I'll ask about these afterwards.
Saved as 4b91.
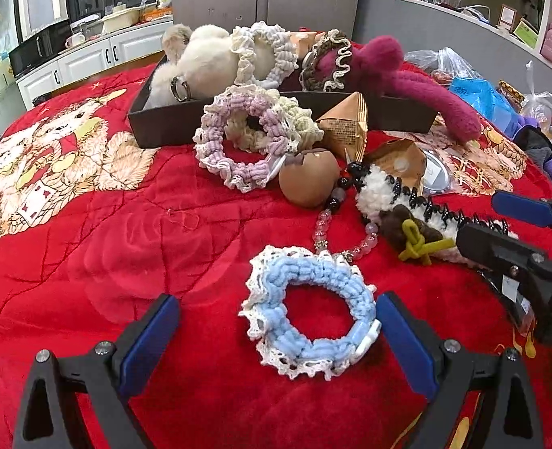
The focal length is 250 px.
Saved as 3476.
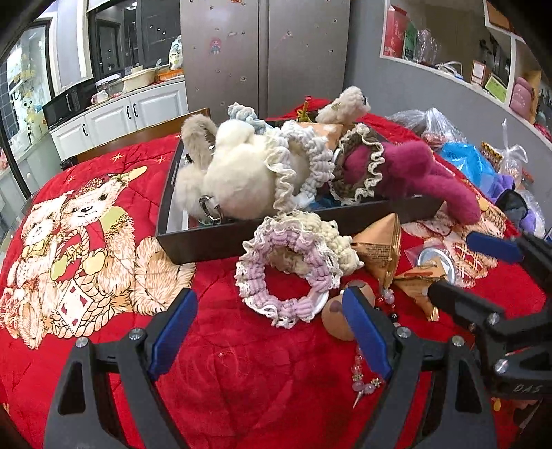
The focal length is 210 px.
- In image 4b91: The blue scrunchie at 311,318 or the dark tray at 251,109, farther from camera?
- the dark tray
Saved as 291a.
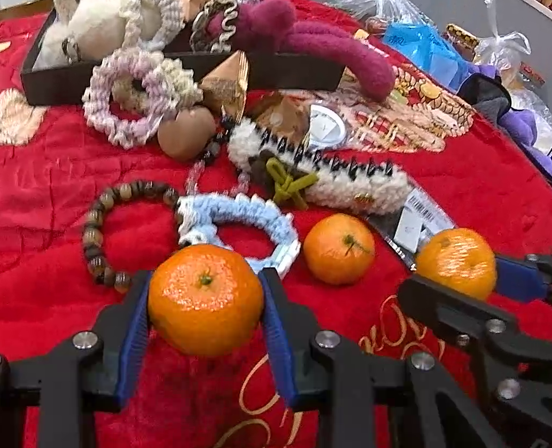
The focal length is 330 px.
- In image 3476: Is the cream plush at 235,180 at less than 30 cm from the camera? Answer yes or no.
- yes
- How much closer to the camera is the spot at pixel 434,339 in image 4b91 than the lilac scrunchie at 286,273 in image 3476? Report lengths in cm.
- 9.5 cm
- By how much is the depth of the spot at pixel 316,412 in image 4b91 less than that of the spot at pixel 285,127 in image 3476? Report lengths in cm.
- 6.4 cm
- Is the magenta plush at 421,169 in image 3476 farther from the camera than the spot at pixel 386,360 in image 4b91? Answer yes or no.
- yes
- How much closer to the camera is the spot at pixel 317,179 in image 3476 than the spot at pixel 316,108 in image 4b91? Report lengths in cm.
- 3.5 cm
